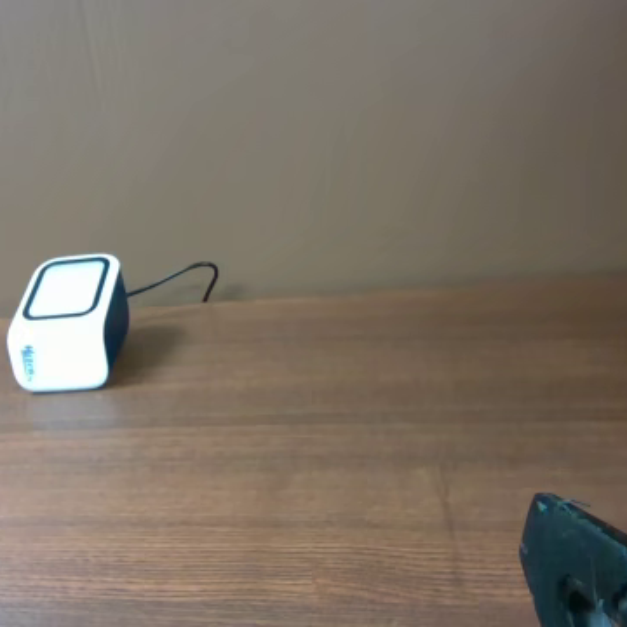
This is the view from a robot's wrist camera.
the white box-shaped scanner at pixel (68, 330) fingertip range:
42.4 centimetres
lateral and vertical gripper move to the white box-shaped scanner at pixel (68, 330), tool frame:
left: 16.0 centimetres, down: 14.6 centimetres
